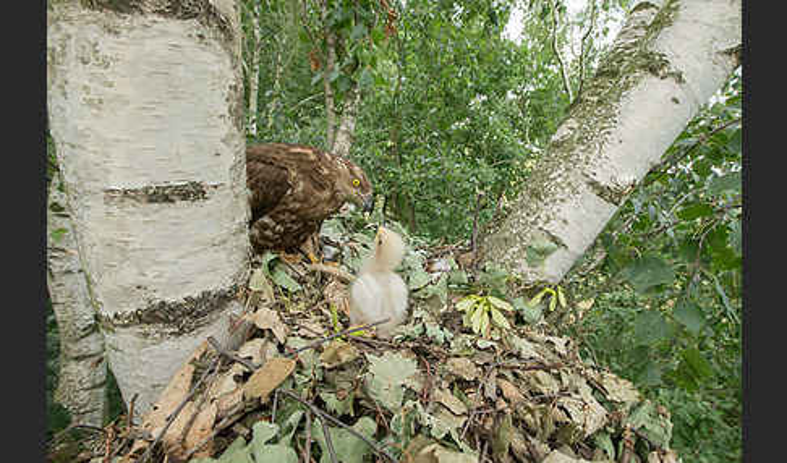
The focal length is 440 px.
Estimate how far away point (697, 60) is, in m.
0.763
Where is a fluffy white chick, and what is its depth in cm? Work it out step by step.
Location: (381, 285)
Opposite edges: (378, 334), (389, 230)
Size in pixels = √((389 - 378)² + (334 - 230)²) = 105 px
Actual size ≈ 18.5 cm
Depth = focal length × actual size / size in pixels = 440 × 18.5 / 105 = 77.5 cm
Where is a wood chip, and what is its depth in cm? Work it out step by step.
Location: (268, 378)
Opposite edges: (245, 395), (293, 360)
Size in pixels = √((293 - 245)² + (395 - 360)²) = 59 px
Actual size ≈ 7.3 cm
Depth = focal length × actual size / size in pixels = 440 × 7.3 / 59 = 54.4 cm
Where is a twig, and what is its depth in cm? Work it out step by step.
Location: (334, 337)
Opposite edges: (285, 355), (389, 319)
Size in pixels = √((389 - 285)² + (355 - 319)²) = 110 px
Actual size ≈ 14.5 cm
Depth = focal length × actual size / size in pixels = 440 × 14.5 / 110 = 58.0 cm
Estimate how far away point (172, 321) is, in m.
0.578
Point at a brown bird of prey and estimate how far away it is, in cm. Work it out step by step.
Location: (298, 193)
Opposite edges: (251, 211), (363, 172)
Size in pixels = √((363 - 251)² + (211 - 172)²) = 119 px
Actual size ≈ 29.4 cm
Depth = focal length × actual size / size in pixels = 440 × 29.4 / 119 = 108.7 cm
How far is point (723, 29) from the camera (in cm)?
75.0
